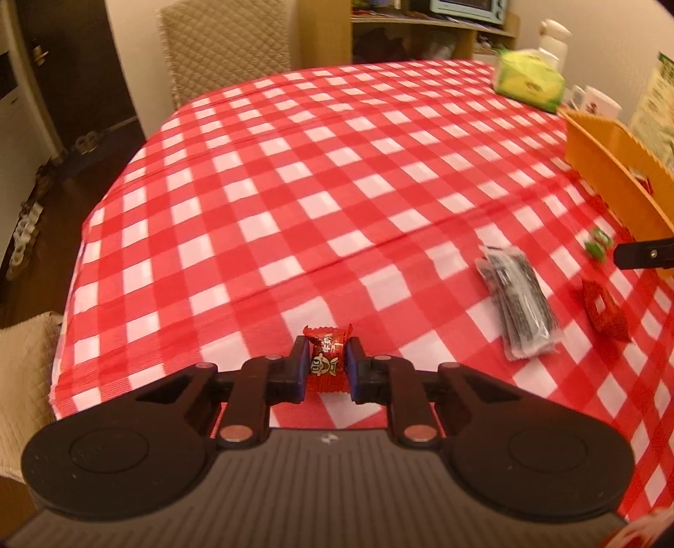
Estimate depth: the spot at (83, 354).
7.0 inches
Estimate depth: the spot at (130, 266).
9.0 inches
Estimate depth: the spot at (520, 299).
7.0 inches
